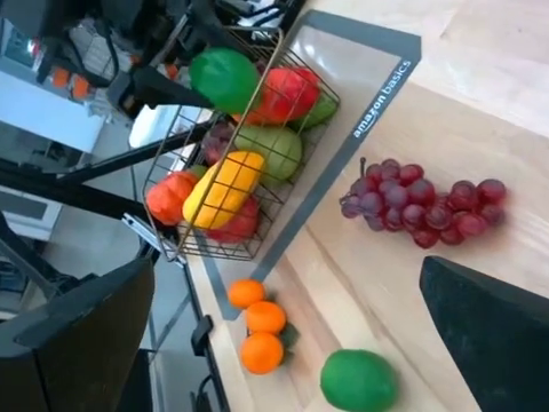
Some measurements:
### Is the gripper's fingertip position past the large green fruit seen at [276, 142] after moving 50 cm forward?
Yep

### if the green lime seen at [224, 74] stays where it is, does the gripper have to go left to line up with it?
Yep

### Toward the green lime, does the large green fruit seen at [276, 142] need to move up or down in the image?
Up

